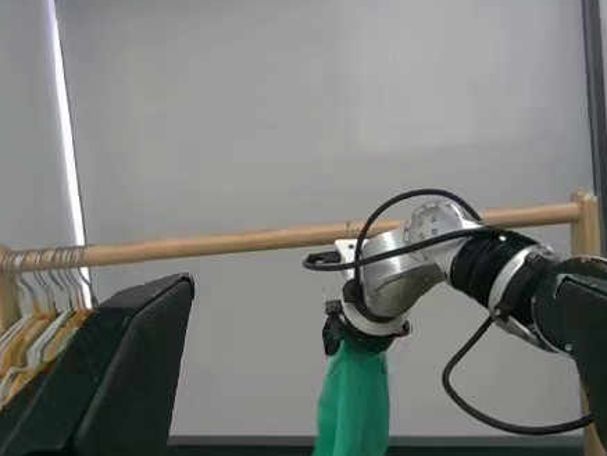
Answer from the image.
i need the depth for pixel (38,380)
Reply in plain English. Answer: Seen from the camera, pixel (38,380) lies at a depth of 6.7 centimetres.
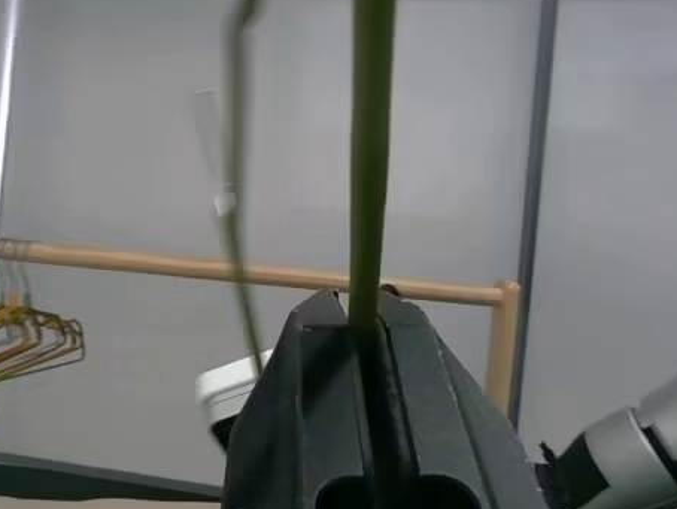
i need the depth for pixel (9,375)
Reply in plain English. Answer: Seen from the camera, pixel (9,375) lies at a depth of 69.8 centimetres.
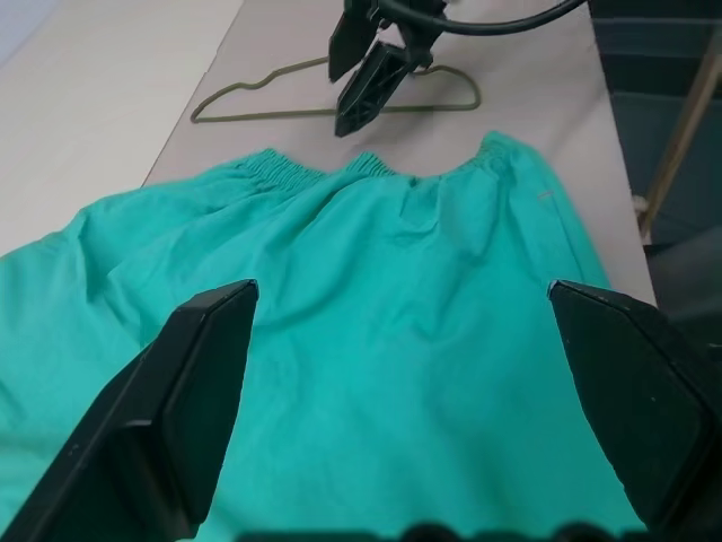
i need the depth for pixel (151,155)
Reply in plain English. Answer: Seen from the camera, pixel (151,155) lies at a depth of 41.6 centimetres.
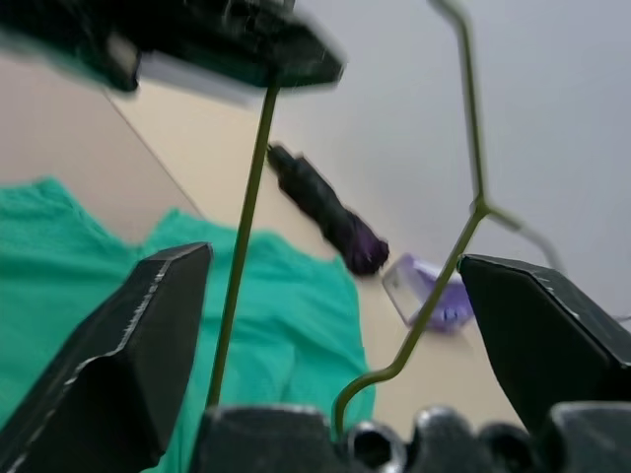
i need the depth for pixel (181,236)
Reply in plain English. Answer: Seen from the camera, pixel (181,236) lies at a depth of 39.4 centimetres.
